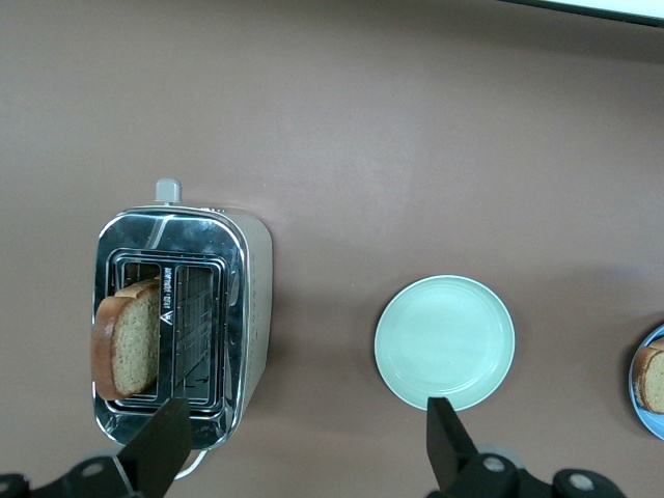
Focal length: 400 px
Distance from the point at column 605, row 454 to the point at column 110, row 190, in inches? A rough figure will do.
Looks like 33 in.
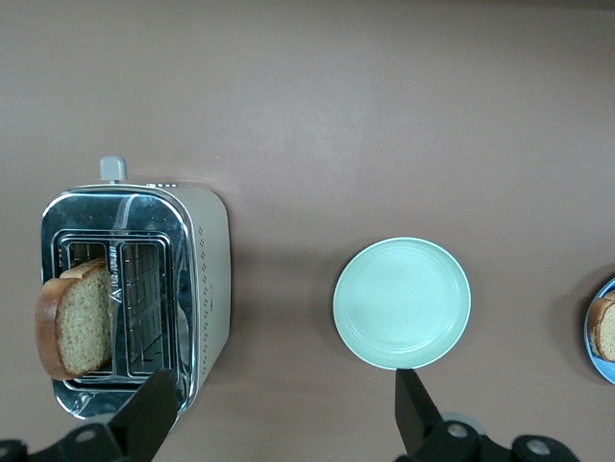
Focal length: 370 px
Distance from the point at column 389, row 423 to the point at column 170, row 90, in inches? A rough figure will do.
Looks like 23 in.
